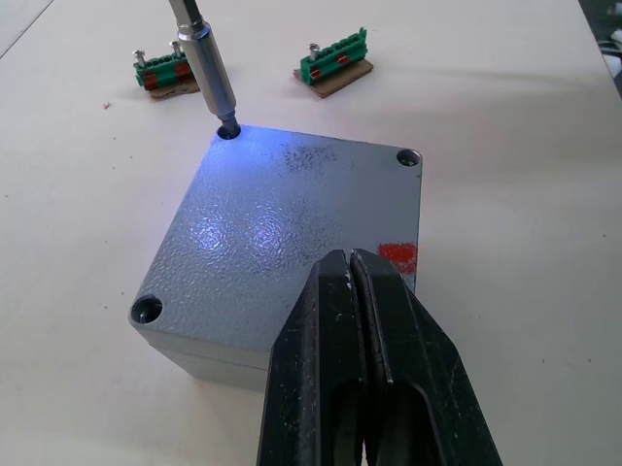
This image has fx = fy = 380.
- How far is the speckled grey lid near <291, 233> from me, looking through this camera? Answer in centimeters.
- 10.1 cm, roughly.
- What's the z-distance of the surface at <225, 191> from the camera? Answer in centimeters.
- Around 10.9 cm.
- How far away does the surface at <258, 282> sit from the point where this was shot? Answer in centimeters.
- I'd estimate 9.3 cm.
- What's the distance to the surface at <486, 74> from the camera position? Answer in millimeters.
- Its depth is about 220 mm.
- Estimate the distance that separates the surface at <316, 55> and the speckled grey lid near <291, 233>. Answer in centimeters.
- roughly 13.8 cm
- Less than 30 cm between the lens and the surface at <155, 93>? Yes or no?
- Yes
